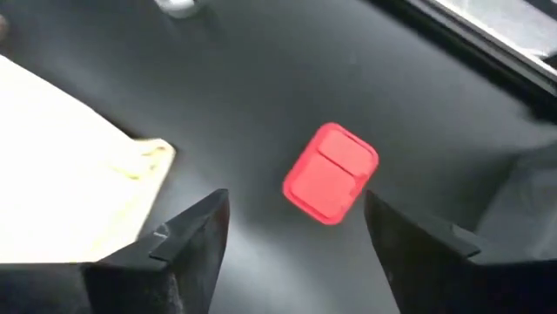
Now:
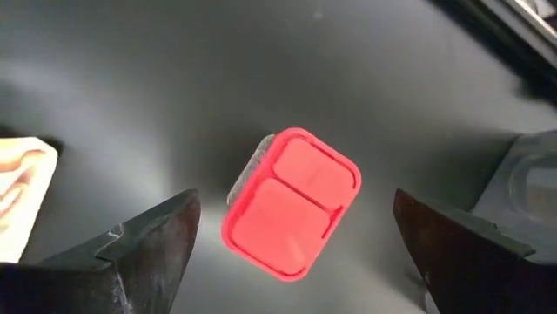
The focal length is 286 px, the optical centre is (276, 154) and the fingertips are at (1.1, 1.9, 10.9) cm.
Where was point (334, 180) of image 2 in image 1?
[359, 157]
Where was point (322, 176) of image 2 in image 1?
[351, 154]
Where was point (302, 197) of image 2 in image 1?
[337, 167]
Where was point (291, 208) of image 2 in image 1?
[330, 174]
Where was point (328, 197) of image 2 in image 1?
[355, 168]
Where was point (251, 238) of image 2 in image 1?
[303, 191]
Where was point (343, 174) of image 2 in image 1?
[365, 154]
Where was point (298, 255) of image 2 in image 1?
[334, 205]
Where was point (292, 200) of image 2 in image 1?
[331, 168]
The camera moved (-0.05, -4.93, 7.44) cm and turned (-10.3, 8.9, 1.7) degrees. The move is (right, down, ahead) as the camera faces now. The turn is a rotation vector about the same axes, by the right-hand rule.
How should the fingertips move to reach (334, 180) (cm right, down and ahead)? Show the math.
Match in image 1: (359, 157)
Lens distortion: small
With the camera's turn undone = (359, 157) rotated by (10.3, -8.9, -1.7) degrees = (313, 104)
Parallax in y = 104 - 180 = -76 px
Pixels from centre = 104 - 154 = -50 px
Depth = (focal length * move down - pixels from centre * move ahead) / parallax = (286 * (-4.93) - (-50) * 7.44) / (-76) = (-1409.98 - (-372)) / (-76) = -1037.98 / (-76) = 13.7 cm
Right of the camera = (x - centre x) * depth / focal length = (334 - 276) * 13.7 / 286 = 2.8 cm
Down from the camera = (y - centre y) * depth / focal length = (180 - 154) * 13.7 / 286 = 1.2 cm
From the fingertips = (right, down, depth) - fingertips = (2.8, 1.2, 13.7) - (1.1, 1.9, 10.9) = (1.7, -0.7, 2.8) cm
Between the fingers? no
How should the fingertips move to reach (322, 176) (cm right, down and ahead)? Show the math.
Match in image 1: (351, 154)
Lens distortion: small
With the camera's turn undone = (351, 154) rotated by (10.3, -8.9, -1.7) degrees = (305, 101)
Parallax in y = 101 - 176 = -75 px
Pixels from centre = 101 - 154 = -53 px
Depth = (focal length * move down - pixels from centre * move ahead) / parallax = (286 * (-4.93) - (-53) * 7.44) / (-75) = (-1409.98 - (-394.32)) / (-75) = -1015.66 / (-75) = 13.5 cm
Right of the camera = (x - centre x) * depth / focal length = (322 - 276) * 13.5 / 286 = 2.2 cm
Down from the camera = (y - centre y) * depth / focal length = (176 - 154) * 13.5 / 286 = 1.0 cm
From the fingertips = (right, down, depth) - fingertips = (2.2, 1.0, 13.5) - (1.1, 1.9, 10.9) = (1.1, -0.9, 2.6) cm
Between the fingers? no
